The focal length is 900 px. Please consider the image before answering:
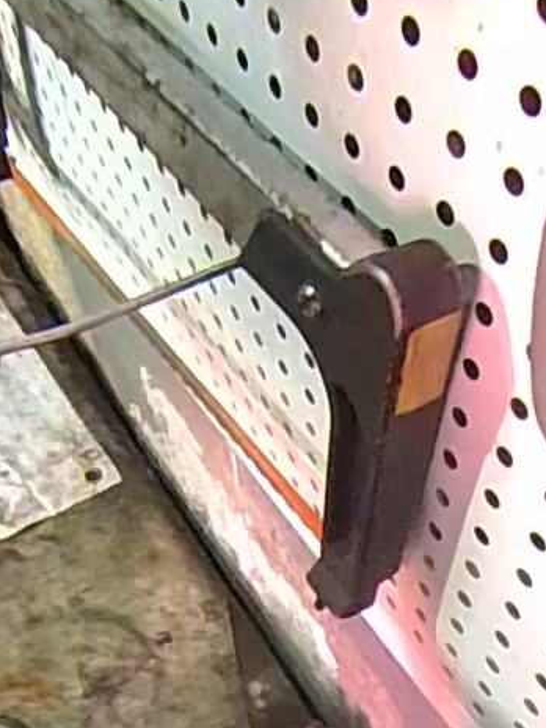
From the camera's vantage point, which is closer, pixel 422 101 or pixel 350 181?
pixel 422 101

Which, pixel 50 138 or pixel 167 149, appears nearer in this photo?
pixel 167 149

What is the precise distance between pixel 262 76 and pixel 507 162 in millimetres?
84

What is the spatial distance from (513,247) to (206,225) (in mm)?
154

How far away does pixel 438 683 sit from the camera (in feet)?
0.987

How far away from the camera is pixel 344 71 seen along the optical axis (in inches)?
8.15

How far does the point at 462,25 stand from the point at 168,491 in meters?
0.587

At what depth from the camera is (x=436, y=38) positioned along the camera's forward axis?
0.178 metres

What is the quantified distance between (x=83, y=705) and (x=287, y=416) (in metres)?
0.357

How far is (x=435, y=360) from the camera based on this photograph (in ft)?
0.620

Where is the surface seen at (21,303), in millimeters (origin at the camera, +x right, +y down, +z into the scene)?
(-235, -54, 865)

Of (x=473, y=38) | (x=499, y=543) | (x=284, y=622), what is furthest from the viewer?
(x=284, y=622)

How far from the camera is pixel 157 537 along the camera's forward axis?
67.1 cm

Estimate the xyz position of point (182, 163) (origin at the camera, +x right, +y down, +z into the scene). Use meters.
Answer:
(-0.024, -0.052, 0.248)

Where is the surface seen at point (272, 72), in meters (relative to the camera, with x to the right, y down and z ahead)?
(0.000, -0.071, 0.233)

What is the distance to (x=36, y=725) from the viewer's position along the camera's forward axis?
22.46 inches

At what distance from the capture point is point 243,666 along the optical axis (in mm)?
594

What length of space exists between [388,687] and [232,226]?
1.042ft

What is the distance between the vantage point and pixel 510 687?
0.253 metres

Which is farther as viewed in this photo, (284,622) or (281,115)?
(284,622)

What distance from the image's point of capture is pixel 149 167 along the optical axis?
340mm

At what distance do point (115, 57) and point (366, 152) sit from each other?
0.296ft

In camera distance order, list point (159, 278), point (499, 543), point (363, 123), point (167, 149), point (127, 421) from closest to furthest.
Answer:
point (363, 123) → point (499, 543) → point (167, 149) → point (159, 278) → point (127, 421)
